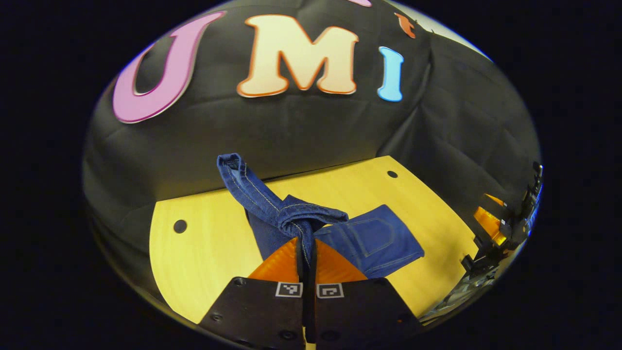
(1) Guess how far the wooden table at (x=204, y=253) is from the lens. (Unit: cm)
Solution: 27.8
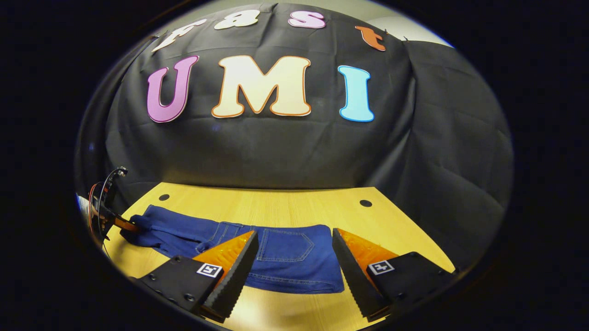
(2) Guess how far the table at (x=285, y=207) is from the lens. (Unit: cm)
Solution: 50.2
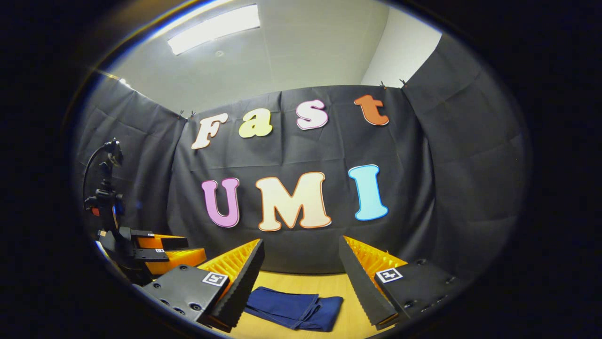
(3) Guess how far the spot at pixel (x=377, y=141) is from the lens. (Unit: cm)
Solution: 75.1
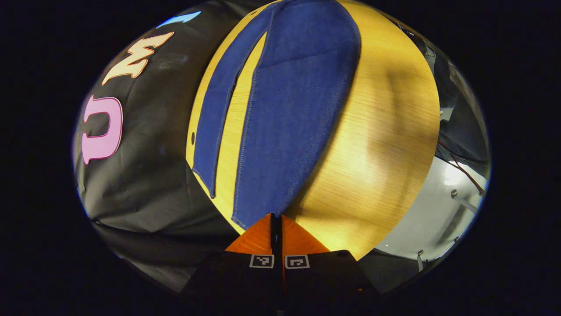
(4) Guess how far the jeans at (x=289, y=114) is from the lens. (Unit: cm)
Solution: 16.2
